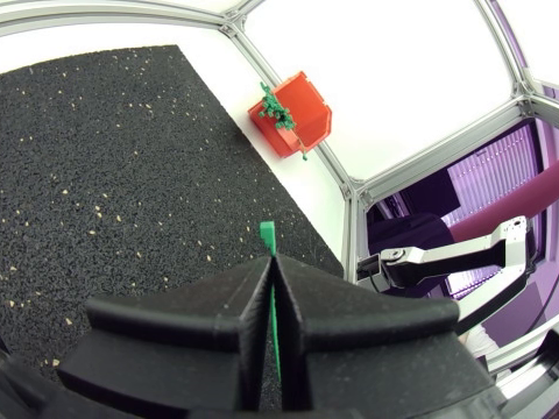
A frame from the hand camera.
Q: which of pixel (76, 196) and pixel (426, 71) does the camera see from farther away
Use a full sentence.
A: Between pixel (76, 196) and pixel (426, 71), the greater distance from the camera belongs to pixel (426, 71).
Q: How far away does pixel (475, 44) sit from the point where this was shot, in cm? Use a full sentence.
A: Seen from the camera, pixel (475, 44) lies at a depth of 52.4 cm.
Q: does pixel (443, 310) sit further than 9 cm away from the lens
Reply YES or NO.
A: NO
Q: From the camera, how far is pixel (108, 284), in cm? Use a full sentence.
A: The distance from the camera to pixel (108, 284) comes out to 17.9 cm.
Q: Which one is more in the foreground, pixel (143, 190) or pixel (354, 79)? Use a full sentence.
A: For pixel (143, 190) versus pixel (354, 79), closer to the camera is pixel (143, 190).
